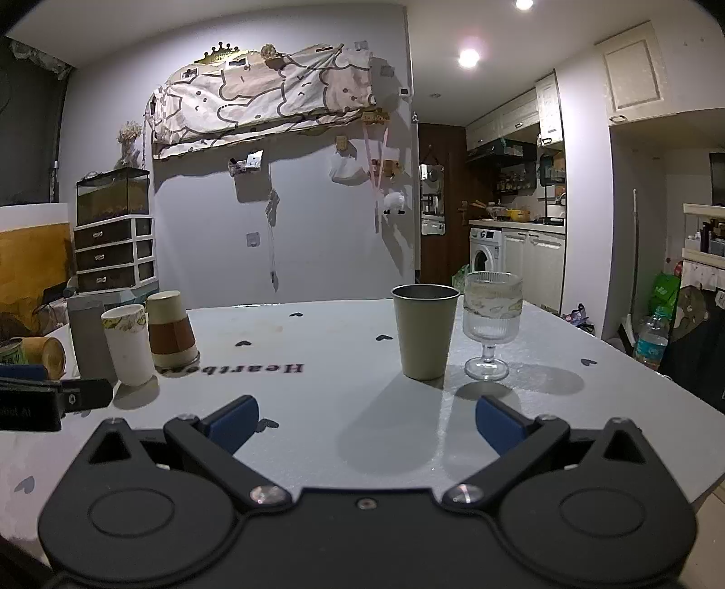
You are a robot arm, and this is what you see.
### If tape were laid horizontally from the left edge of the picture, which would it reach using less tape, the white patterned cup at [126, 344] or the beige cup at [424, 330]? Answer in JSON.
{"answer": "the white patterned cup"}

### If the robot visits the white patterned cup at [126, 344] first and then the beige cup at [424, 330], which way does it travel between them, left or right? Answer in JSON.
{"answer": "right"}

